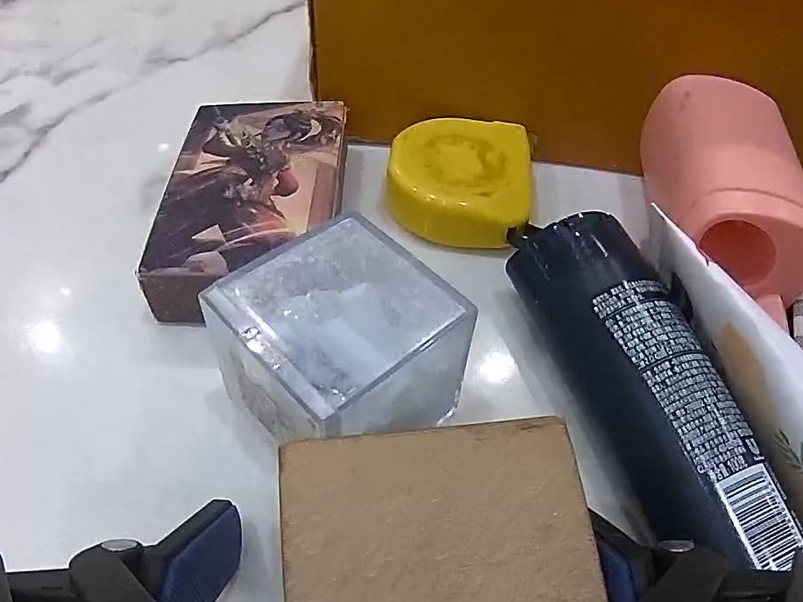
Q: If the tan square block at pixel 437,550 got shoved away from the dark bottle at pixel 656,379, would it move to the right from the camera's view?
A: no
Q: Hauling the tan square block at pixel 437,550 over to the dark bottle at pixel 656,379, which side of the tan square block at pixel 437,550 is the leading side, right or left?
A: right
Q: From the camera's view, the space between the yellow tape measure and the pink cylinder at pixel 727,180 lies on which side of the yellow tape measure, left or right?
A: right
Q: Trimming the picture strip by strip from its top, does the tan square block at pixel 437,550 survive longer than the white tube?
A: yes
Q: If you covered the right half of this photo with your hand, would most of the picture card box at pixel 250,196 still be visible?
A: yes
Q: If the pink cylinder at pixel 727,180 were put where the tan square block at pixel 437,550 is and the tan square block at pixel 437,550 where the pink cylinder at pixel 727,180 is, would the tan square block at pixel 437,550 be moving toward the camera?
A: no
